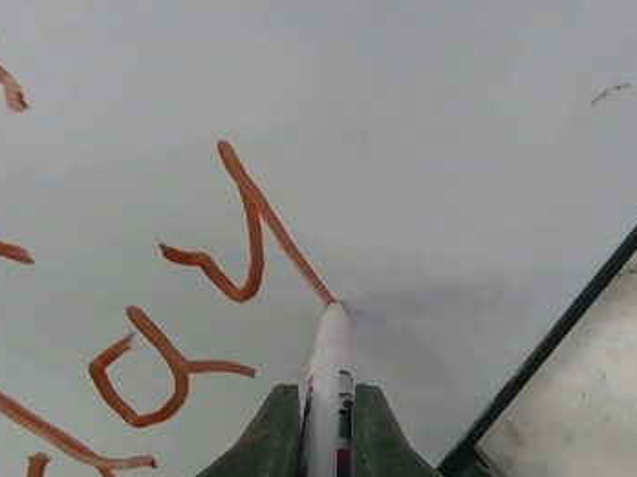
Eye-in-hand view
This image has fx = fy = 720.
Input: Give the depth of point 632,265 relative to the camera. Use m. Return JSON.
Output: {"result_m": 0.227}
Input: Give the depth of point 606,200 relative to the camera. Use m. Return JSON.
Output: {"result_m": 0.201}
Input: Give the depth of point 496,145 relative to the camera. Use m. Return JSON.
Output: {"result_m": 0.186}
Input: Give the depth of point 577,156 relative to the camera. Use m. Return JSON.
Output: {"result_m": 0.194}
Input: Give the depth of point 222,137 relative to the camera. Use m. Return JSON.
Output: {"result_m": 0.167}
